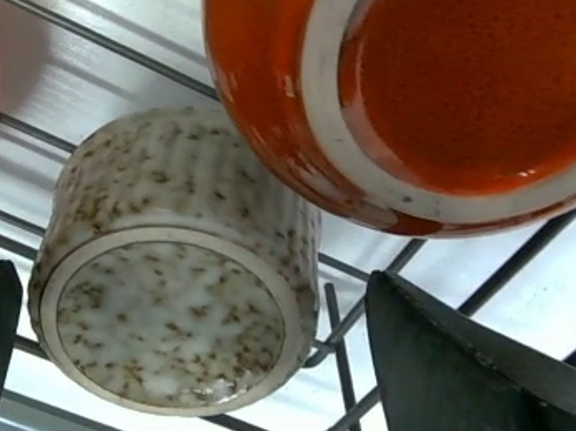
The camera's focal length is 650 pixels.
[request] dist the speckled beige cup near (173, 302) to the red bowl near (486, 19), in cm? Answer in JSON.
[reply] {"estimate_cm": 8.2}
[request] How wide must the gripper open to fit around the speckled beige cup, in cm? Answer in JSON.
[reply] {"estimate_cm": 6.1}
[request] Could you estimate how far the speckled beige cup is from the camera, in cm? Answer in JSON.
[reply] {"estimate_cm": 13.7}
